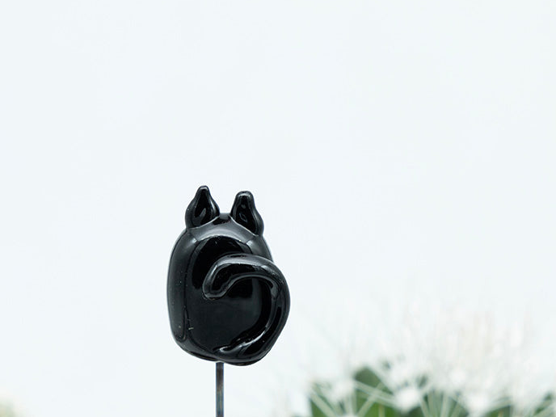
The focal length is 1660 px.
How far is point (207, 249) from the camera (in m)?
0.175
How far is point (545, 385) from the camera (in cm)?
21.5
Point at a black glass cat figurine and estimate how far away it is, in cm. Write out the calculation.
Pixel: (225, 283)
Opposite edges: (206, 186), (233, 364)
Span in pixels = √((233 − 206)² + (364 − 186)²) = 180 px
Actual span ≈ 1.9 cm
Depth = focal length × actual span / span in pixels = 1660 × 1.9 / 180 = 17.5 cm
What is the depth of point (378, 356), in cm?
21.9
